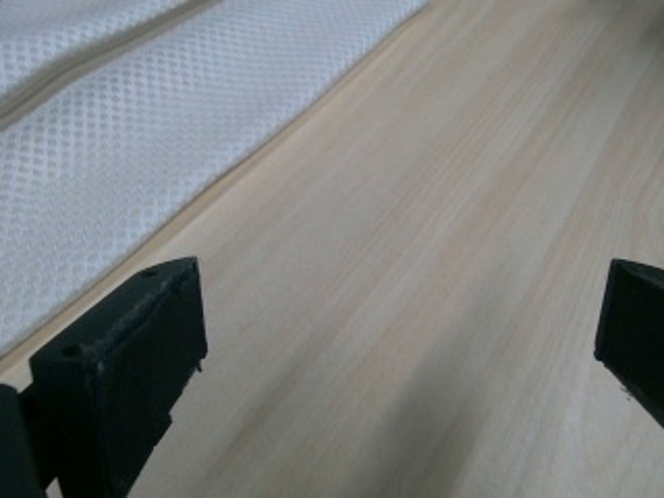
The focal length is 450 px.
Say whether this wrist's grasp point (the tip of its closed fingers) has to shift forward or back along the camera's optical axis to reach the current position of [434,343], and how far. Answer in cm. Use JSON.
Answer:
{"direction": "forward", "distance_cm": 2.3}

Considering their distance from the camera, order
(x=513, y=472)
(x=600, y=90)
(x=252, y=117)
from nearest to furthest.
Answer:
1. (x=513, y=472)
2. (x=252, y=117)
3. (x=600, y=90)

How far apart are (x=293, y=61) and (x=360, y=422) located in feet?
0.492

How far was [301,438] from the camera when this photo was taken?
12.1 centimetres

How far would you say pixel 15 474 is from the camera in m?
0.050

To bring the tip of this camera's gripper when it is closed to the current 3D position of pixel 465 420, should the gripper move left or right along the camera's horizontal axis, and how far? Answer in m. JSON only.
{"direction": "right", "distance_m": 0.021}

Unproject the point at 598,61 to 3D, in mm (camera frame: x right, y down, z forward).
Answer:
(129, -91, 208)

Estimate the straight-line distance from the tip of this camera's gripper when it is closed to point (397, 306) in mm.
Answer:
31

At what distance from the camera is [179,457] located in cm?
11.8

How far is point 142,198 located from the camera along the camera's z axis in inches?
6.18

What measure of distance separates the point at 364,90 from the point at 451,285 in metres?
0.094

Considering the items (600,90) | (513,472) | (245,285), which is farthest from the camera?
(600,90)

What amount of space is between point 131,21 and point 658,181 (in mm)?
224

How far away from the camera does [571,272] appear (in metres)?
0.150

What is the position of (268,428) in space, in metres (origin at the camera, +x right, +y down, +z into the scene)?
(-0.017, 0.048, 0.122)

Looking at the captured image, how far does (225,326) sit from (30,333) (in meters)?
0.054

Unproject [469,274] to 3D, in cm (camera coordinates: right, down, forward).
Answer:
(4.6, 0.9, 14.8)

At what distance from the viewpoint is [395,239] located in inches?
6.04

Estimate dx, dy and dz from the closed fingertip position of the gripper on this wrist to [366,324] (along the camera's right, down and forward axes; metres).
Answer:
(-0.006, 0.016, 0.025)

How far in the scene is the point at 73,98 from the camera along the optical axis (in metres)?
0.178

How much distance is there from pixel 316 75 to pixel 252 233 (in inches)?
3.22

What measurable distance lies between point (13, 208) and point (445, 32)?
192 mm

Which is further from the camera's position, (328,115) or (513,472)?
(328,115)

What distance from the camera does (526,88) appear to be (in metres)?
0.196

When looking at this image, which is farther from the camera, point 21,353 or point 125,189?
point 125,189

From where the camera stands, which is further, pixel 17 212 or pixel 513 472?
pixel 17 212

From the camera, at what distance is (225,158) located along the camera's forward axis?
167 millimetres
